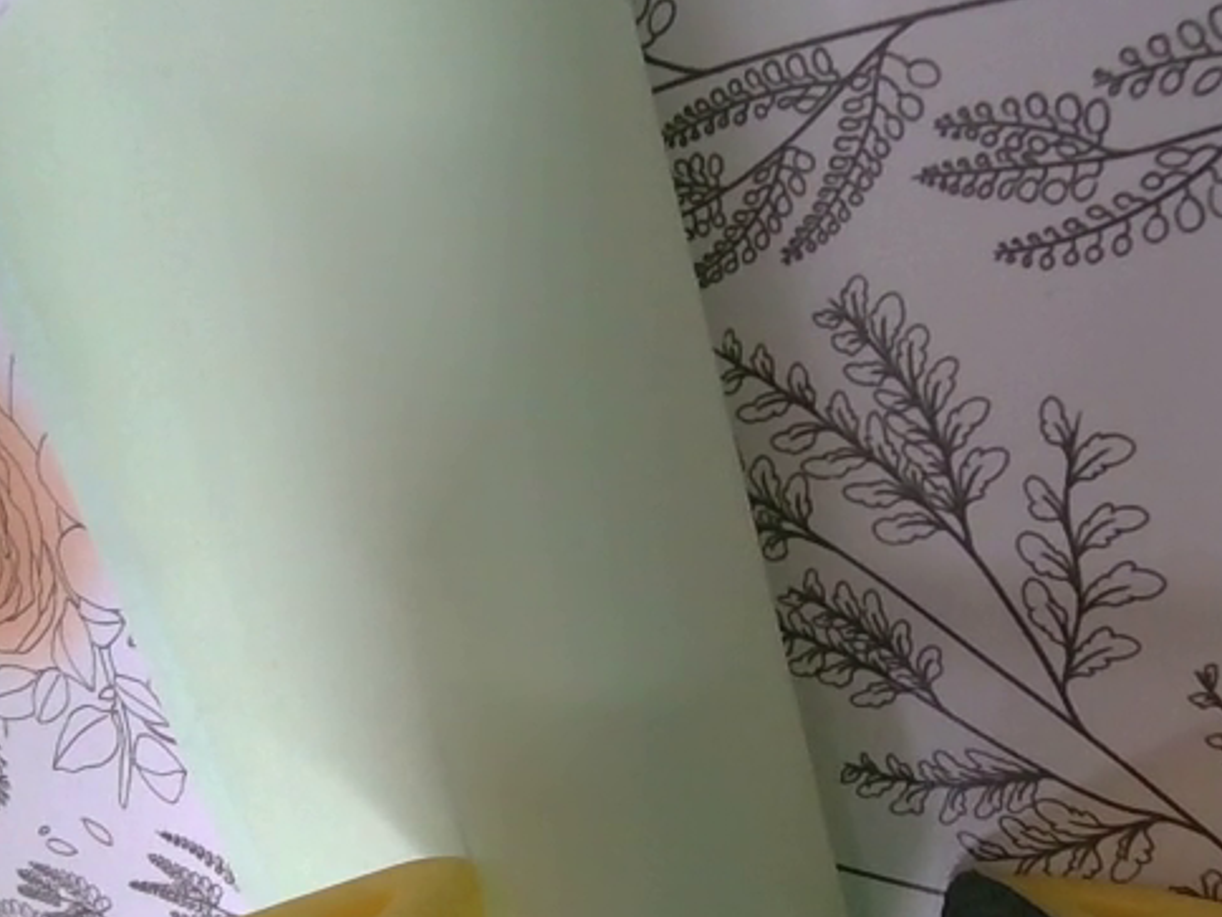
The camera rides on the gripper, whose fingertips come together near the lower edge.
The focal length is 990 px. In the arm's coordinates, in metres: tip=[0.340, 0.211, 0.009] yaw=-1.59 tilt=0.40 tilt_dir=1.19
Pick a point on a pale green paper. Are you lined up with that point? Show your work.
Pale green paper: at (311, 180)
Where the gripper would land: (744, 895)
Error right in the image ≈ -0.040 m
Error up in the image ≈ 0.065 m
Image right, in the arm's axes = (cos(yaw), sin(yaw)) = (cos(-1.59), sin(-1.59)) = (-0.019, -1.000)
Image up, in the arm's axes = (-sin(yaw), cos(yaw)) = (1.000, -0.019)
Move = error right · image right + error up · image up = -0.040 · (-0.019, -1.000) + 0.065 · (1.000, -0.019) = (0.066, 0.039) m
Target = tip + move = (0.340, 0.211) + (0.066, 0.039) = (0.406, 0.250) m
Distance to move = √(0.066² + 0.039²) = 0.077 m
Lined up (within 0.02 m)? 0.077 ≥ 0.02, so no
